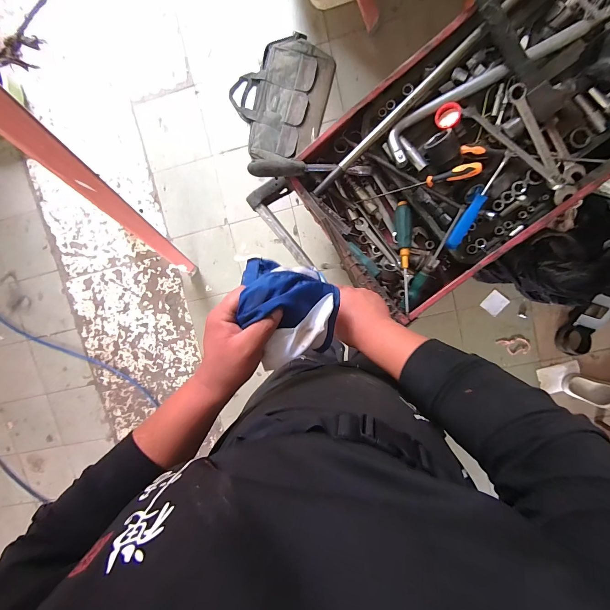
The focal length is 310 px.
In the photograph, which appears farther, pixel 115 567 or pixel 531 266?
pixel 531 266

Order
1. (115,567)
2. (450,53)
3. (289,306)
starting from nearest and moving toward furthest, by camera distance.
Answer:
(115,567) → (289,306) → (450,53)

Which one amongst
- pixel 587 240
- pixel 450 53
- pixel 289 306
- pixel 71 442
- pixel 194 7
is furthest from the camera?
pixel 71 442

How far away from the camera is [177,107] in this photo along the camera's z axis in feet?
4.520

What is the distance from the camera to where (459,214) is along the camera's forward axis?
22.17 inches

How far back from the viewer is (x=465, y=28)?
0.515 m

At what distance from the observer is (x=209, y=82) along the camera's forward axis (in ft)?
4.434

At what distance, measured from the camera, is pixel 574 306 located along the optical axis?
127.3 cm

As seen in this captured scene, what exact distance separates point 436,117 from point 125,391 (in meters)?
1.726

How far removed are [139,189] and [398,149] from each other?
1.336m

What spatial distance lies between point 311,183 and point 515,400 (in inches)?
20.63

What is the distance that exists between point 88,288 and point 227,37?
51.31 inches

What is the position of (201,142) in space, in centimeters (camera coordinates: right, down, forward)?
(-46.1, -72.3, 137.0)

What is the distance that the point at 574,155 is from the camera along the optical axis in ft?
1.781

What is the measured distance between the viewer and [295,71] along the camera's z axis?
50.40 inches

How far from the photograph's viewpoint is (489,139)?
0.568 metres

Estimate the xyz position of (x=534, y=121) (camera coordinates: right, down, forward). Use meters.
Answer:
(0.392, -0.313, 0.526)

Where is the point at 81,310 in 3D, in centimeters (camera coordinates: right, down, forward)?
(-110.1, 2.6, 151.5)

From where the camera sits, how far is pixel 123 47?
4.549ft

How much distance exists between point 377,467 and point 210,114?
1.545 meters

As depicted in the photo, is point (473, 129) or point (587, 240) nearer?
point (473, 129)

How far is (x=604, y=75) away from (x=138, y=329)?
1725 mm

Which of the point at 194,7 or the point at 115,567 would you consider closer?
the point at 115,567
